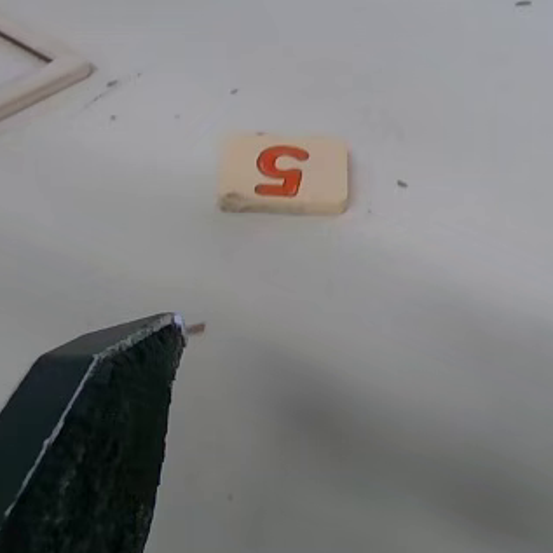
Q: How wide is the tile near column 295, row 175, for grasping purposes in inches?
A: 1.4
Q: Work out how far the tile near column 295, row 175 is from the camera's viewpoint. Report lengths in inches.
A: 7.3
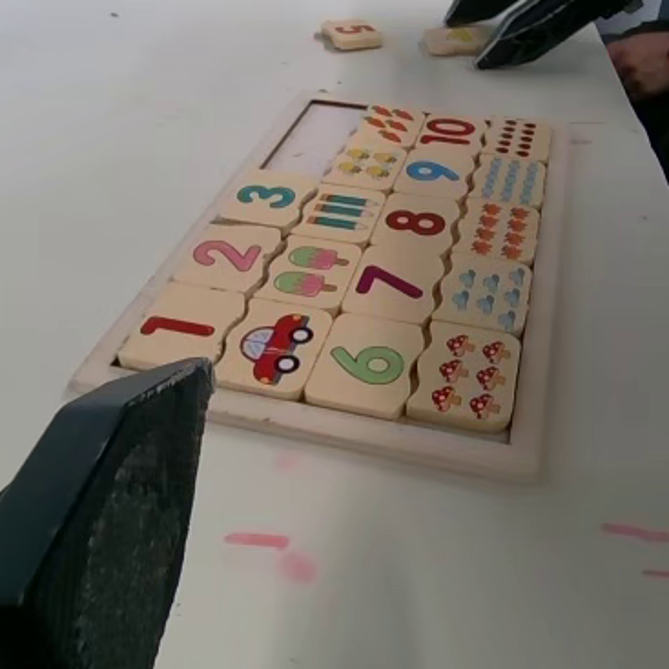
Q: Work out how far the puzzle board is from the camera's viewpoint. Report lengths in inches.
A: 9.2
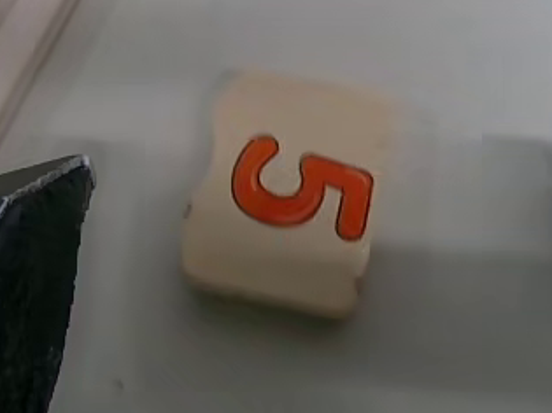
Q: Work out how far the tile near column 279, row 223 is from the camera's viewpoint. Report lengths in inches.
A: 4.0
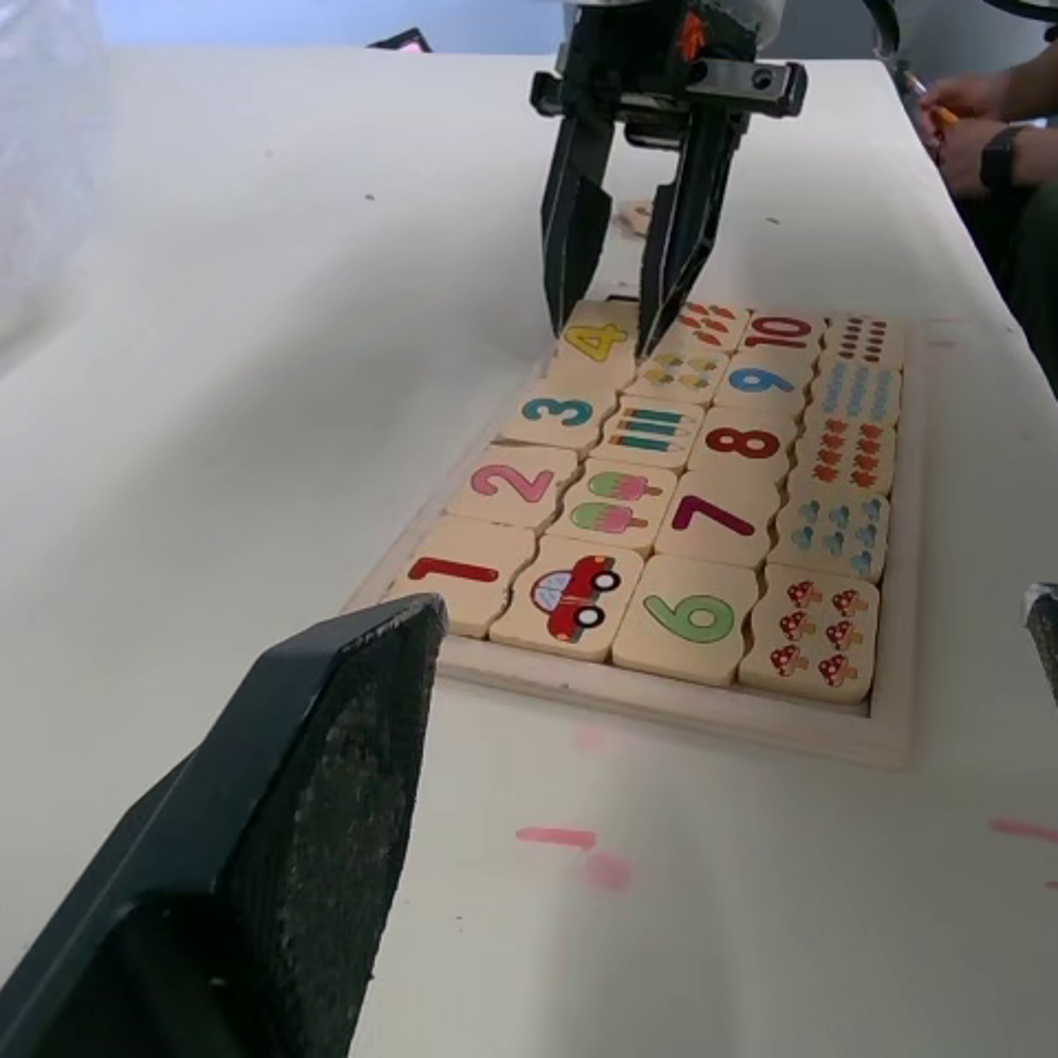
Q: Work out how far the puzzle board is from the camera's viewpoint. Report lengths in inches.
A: 8.7
